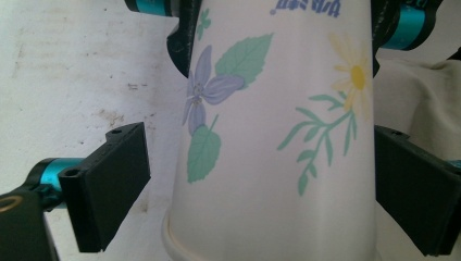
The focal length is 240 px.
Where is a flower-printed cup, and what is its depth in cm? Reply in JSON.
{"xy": [273, 202], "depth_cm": 5.1}
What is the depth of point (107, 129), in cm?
18.6
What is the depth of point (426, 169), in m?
0.067
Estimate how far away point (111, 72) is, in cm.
19.9
